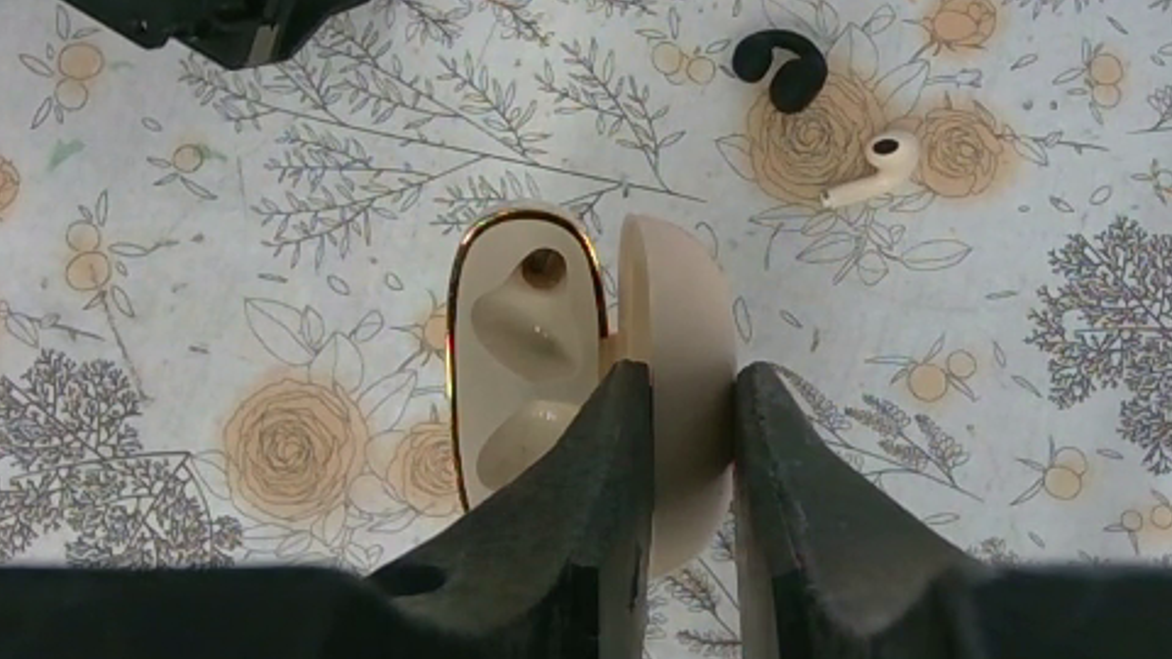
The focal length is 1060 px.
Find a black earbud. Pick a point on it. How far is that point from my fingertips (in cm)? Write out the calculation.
Where the fingertips would meet: at (692, 388), depth: about 14.9 cm
Black earbud: at (792, 89), depth: about 29.6 cm
Forward = object depth - fingertip depth = 29.6 - 14.9 = 14.7 cm
Right of the fingertips: about 2.7 cm
Down from the fingertips: about -6.6 cm
Total distance = sqrt(forward^2 + right^2 + down^2) = sqrt(14.7^2 + 2.7^2 + (-6.6)^2) = 16.3 cm
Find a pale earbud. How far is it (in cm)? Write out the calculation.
Location: (892, 147)
Edge pixels: (851, 204), (910, 135)
Span in the image = sqrt((910 - 851)^2 + (204 - 135)^2) = 91 px
True span: about 2.6 cm
Distance = focal length * true span / span in the image = 1060 * 2.6 / 91 = 30.3 cm
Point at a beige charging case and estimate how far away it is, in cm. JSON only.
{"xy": [533, 350], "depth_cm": 15.5}
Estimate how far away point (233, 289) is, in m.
0.30
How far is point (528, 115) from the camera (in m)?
0.30
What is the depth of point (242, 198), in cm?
30.1
